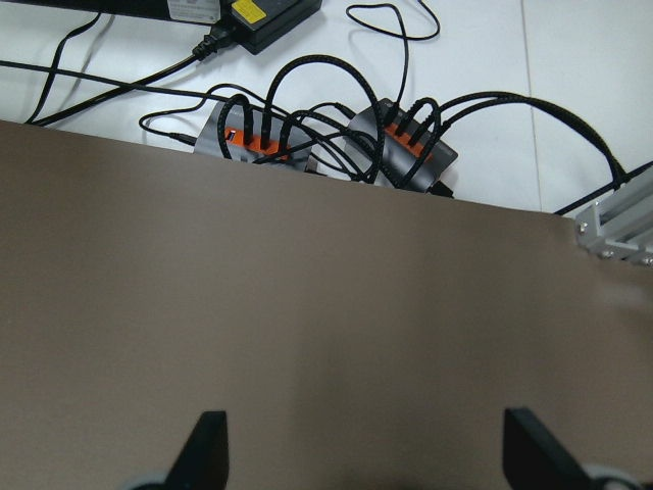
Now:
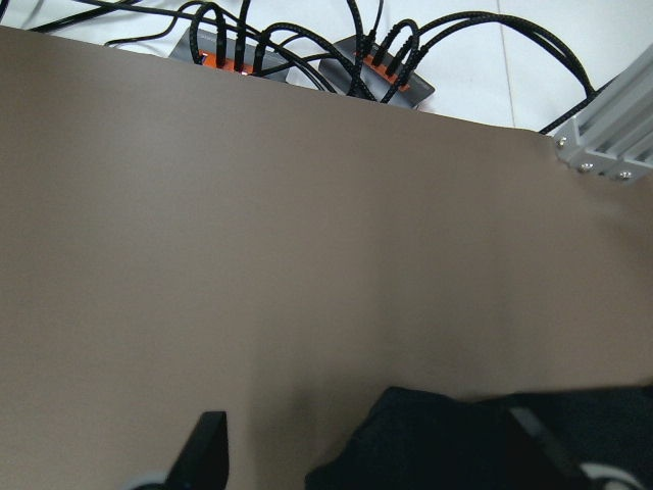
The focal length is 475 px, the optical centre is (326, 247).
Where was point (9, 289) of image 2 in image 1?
[52, 395]
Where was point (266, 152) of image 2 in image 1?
[288, 247]
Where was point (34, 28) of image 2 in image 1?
[73, 106]
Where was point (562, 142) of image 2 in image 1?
[583, 228]
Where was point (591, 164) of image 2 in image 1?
[611, 252]
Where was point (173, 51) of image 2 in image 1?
[204, 128]
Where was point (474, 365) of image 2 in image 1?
[483, 469]
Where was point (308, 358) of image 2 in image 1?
[323, 463]
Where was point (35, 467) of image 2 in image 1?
out of view
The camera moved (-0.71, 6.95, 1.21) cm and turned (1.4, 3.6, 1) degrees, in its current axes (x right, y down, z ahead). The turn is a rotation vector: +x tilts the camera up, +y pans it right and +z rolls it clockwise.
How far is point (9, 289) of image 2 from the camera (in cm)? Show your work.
Same point in image 1: (52, 395)
Lens distortion: small
Without the rotation = (52, 395) rotated by (-1.4, -3.6, -1) degrees = (11, 419)
Disparity in y = 419 - 289 = 130 px
Pixels from centre = 419 - 247 = 172 px
Depth = (focal length × move down - pixels from centre × move ahead) / disparity = (475 × 6.95 - 172 × 1.21) / 130 = (3301.25 - 208.12) / 130 = 3093.13 / 130 = 23.8 cm
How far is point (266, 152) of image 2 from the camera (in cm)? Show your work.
Same point in image 1: (288, 247)
Lens distortion: small
Without the rotation = (288, 247) rotated by (-1.4, -3.6, -1) degrees = (258, 260)
Disparity in y = 260 - 152 = 108 px
Pixels from centre = 260 - 247 = 13 px
Depth = (focal length × move down - pixels from centre × move ahead) / disparity = (475 × 6.95 - 13 × 1.21) / 108 = (3301.25 - 15.73) / 108 = 3285.52 / 108 = 30.4 cm
